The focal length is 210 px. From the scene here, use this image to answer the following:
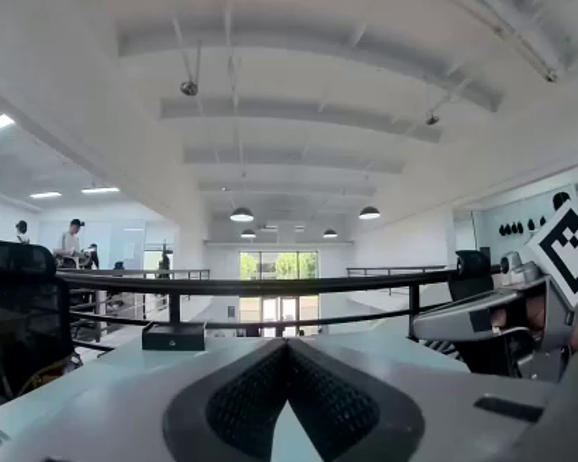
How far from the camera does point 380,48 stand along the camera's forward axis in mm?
2216

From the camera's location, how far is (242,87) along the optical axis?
9.873 ft

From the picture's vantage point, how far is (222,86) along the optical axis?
2.929 metres

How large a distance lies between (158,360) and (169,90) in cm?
370.4

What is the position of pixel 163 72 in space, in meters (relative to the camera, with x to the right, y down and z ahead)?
(-1.738, -2.247, 2.333)

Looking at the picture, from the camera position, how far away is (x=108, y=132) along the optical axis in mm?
2087

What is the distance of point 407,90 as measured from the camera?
2942 mm

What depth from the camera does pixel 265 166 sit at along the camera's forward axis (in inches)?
196.21

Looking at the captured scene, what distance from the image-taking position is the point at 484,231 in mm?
4471

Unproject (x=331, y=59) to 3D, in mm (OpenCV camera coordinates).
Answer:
(598, -2424, 2522)

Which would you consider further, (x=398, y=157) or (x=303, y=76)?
(x=398, y=157)

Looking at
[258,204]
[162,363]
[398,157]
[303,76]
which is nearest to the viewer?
[162,363]

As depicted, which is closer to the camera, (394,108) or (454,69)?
(454,69)

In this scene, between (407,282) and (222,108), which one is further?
(222,108)

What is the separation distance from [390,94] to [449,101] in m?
1.083

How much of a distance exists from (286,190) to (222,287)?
4.828 metres

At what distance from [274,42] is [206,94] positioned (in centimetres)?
153.7

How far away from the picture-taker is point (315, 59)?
253.5 centimetres

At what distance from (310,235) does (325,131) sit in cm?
342.8

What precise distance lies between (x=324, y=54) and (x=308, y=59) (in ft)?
1.312

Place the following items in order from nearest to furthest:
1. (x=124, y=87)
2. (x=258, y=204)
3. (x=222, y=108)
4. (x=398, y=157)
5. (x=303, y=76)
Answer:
(x=124, y=87)
(x=303, y=76)
(x=222, y=108)
(x=398, y=157)
(x=258, y=204)

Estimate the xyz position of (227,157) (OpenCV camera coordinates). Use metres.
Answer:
(-1.407, -1.679, 4.629)

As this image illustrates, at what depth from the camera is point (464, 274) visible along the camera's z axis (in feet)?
3.507
